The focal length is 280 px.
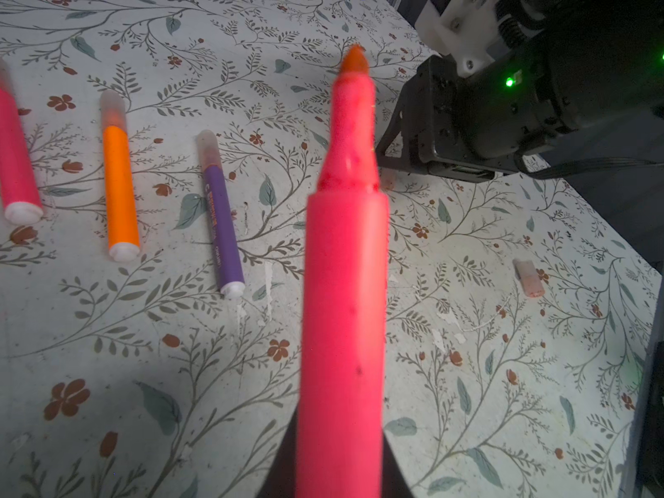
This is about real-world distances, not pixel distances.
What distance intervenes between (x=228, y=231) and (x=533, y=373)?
0.28 meters

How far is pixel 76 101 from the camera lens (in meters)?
0.21

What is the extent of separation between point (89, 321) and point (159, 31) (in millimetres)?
285

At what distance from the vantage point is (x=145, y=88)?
0.25m

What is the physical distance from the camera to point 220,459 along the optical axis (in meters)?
0.14

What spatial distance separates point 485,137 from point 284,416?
0.688 feet

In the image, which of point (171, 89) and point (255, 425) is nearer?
point (255, 425)

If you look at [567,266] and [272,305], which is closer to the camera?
[272,305]

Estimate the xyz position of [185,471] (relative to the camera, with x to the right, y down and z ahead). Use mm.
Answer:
(-43, 61, 82)

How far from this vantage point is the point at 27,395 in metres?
0.13

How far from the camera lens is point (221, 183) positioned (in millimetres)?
210

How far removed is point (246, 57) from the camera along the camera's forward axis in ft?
1.05

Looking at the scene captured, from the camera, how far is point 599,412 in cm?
25.3

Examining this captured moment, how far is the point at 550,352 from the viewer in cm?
26.7

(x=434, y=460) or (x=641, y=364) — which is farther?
(x=641, y=364)

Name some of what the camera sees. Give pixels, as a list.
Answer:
- pink pen (343, 301)

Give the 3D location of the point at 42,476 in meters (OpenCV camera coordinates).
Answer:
(-0.125, 0.092, 0.121)

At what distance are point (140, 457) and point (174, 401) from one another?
0.02 m
